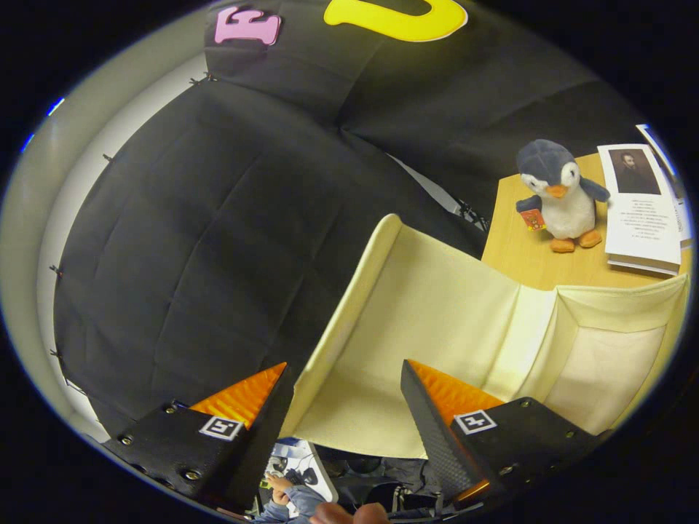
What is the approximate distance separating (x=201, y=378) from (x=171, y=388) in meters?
0.156

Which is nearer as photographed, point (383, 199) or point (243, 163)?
point (243, 163)

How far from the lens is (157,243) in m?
0.593

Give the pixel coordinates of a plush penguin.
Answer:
(560, 193)

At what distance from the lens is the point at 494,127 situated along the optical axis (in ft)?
1.544

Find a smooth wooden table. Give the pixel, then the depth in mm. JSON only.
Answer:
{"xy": [520, 255], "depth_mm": 437}

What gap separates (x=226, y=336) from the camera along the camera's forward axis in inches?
25.98

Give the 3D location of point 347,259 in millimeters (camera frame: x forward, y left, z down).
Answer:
(829, 6, -10)

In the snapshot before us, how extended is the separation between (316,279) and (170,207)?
58.9cm

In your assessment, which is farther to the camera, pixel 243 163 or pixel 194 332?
pixel 243 163

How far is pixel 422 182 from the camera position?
95.5 centimetres

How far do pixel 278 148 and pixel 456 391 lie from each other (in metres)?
0.930

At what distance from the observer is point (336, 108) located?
2.388 feet

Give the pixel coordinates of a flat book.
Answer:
[644, 207]

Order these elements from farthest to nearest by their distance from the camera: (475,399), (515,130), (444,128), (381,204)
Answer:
(381,204) > (444,128) > (515,130) > (475,399)

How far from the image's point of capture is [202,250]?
655 mm

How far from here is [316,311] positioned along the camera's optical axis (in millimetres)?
789

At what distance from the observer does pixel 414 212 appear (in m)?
0.900

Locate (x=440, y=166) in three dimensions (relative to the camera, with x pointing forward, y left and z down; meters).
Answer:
(0.788, -0.343, -0.415)

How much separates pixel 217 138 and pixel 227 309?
716mm

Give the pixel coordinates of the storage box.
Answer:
(454, 320)
